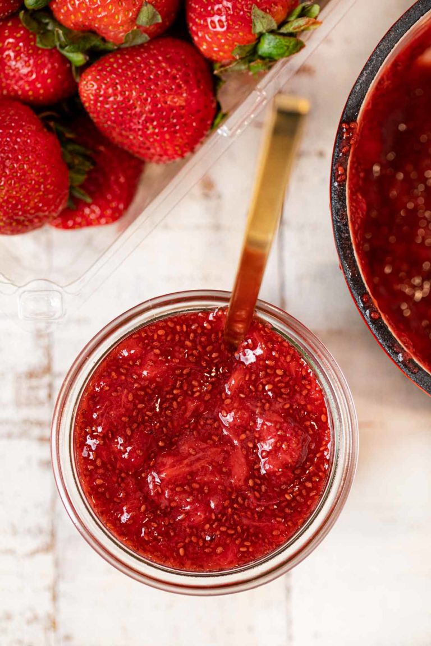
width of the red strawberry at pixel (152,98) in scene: 40 millimeters
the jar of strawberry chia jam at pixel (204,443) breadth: 97 millimeters
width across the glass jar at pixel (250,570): 99 millimeters
